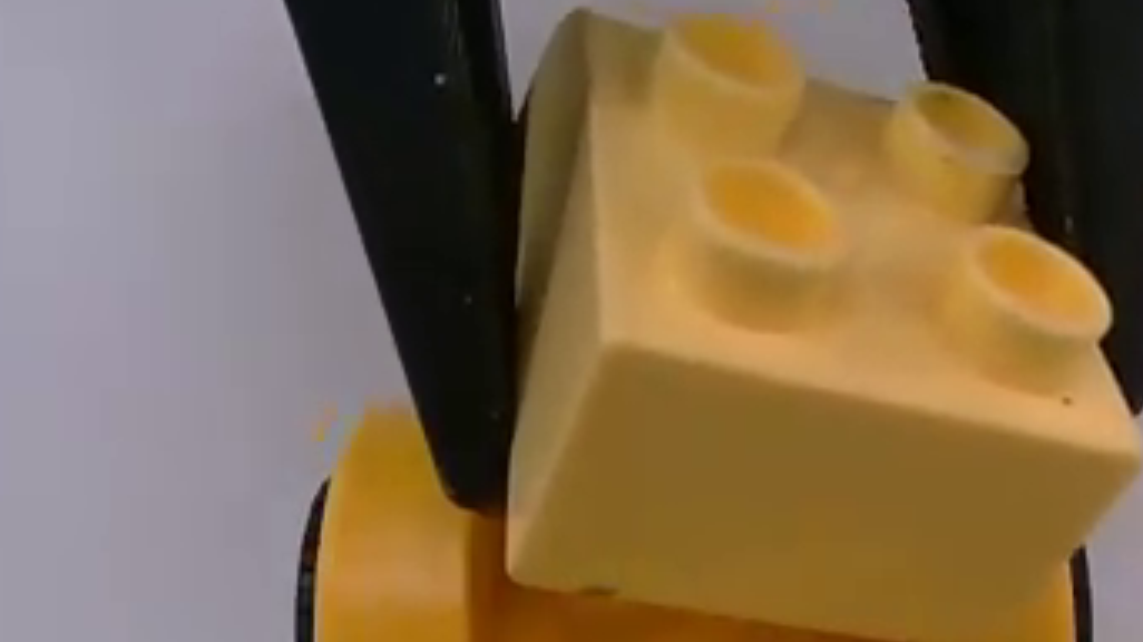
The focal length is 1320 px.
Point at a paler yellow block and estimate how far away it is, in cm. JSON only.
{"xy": [820, 402], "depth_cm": 7.0}
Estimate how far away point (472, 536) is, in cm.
9.5
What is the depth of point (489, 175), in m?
0.08
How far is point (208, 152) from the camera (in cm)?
17.7
